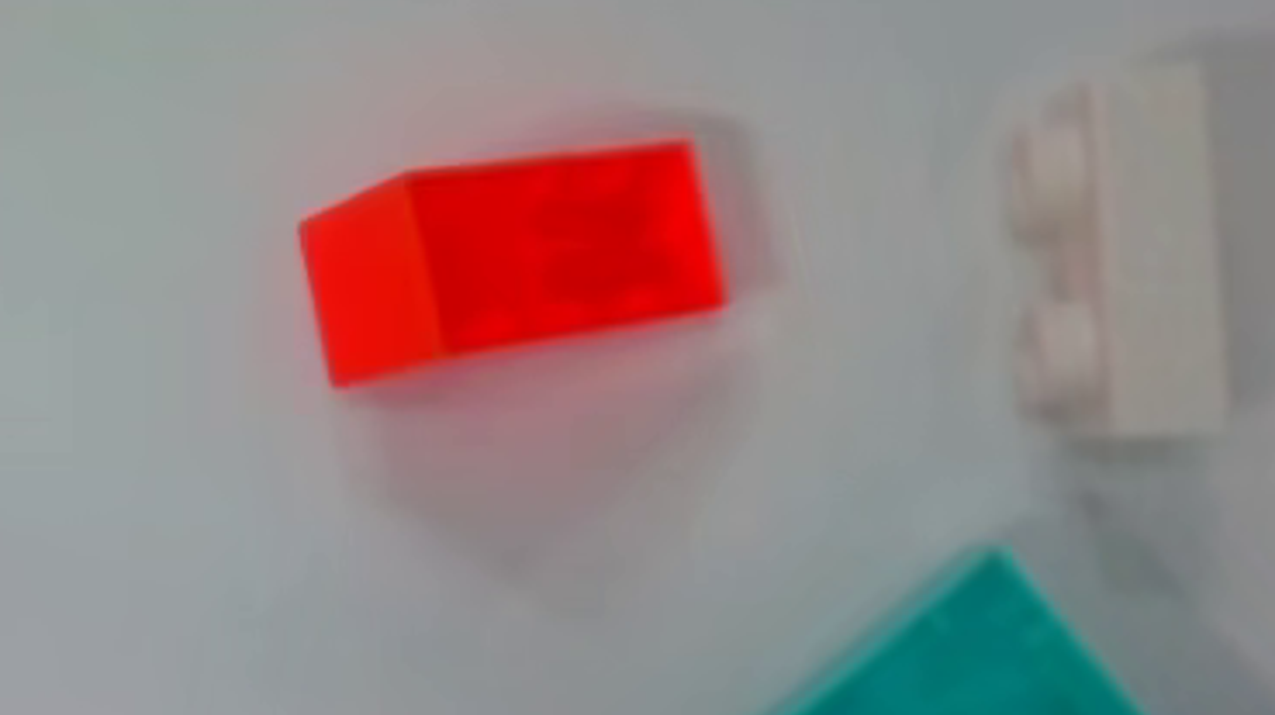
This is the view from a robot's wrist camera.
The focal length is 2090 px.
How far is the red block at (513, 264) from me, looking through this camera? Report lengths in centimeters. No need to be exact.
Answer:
Roughly 18 cm
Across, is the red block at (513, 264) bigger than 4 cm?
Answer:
Nope
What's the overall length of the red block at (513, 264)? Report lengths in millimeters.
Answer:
Roughly 36 mm
